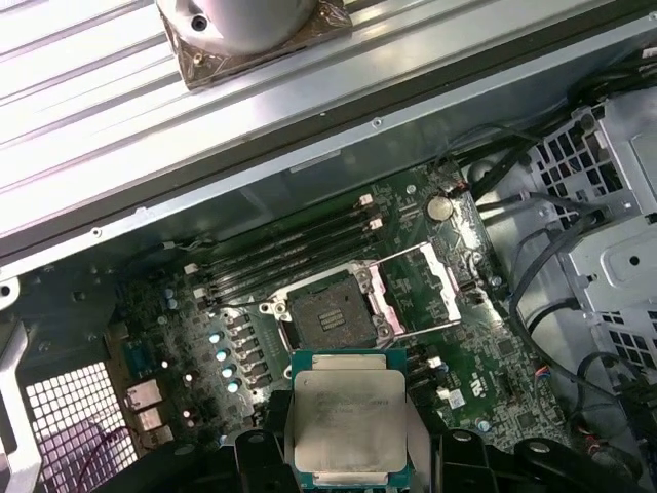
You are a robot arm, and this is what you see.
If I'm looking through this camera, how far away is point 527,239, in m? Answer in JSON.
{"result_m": 0.337}
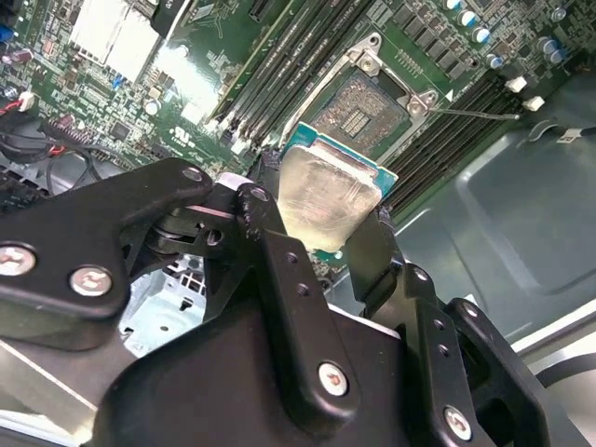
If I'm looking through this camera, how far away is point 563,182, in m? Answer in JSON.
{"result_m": 0.214}
